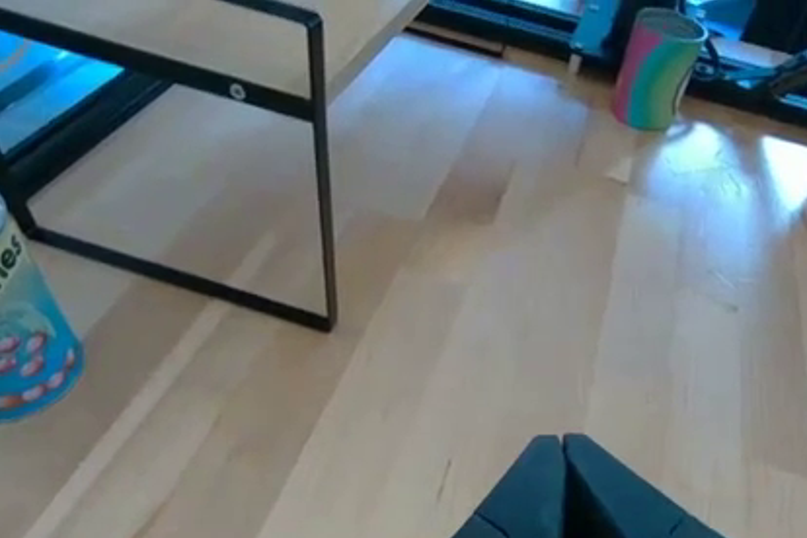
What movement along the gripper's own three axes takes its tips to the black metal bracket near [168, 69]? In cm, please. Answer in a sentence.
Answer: For the tool tip to get to the black metal bracket near [168, 69], move it 15.6 cm left, 8.0 cm up and 20.6 cm forward.
